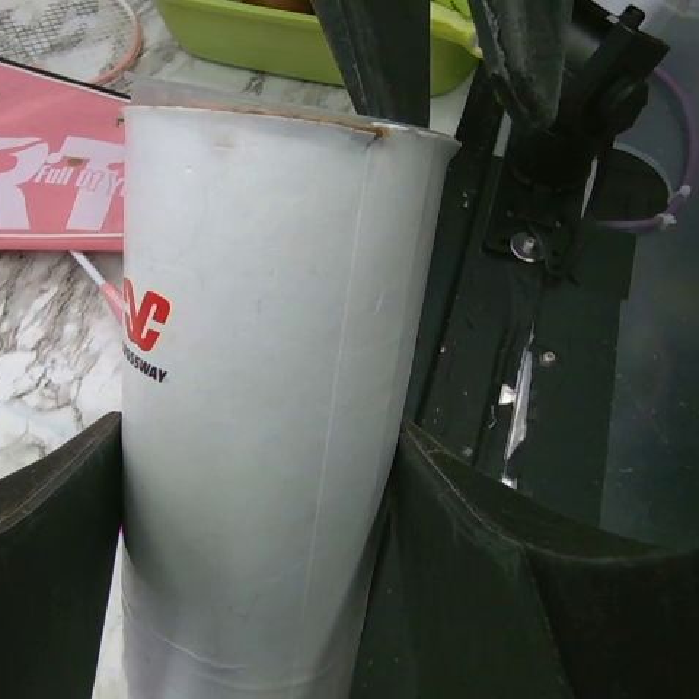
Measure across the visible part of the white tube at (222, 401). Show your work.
Real span ≈ 5.7 cm
Edges: (124, 401), (404, 401)
Span in pixels = 404 - 124 = 280 px
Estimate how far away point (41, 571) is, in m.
0.09
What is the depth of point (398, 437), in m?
0.13
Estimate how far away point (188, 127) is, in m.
0.09
